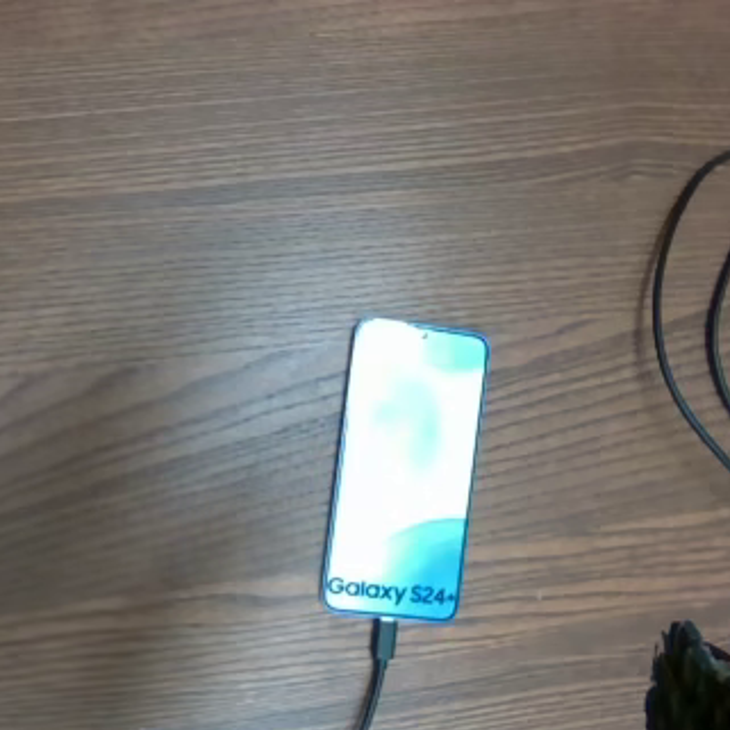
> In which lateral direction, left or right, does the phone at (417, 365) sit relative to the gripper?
Looks like right.
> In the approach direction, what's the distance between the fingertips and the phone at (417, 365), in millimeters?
Approximately 301 millimeters.
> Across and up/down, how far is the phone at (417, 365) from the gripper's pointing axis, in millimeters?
Go 57 millimeters right and 82 millimeters down.
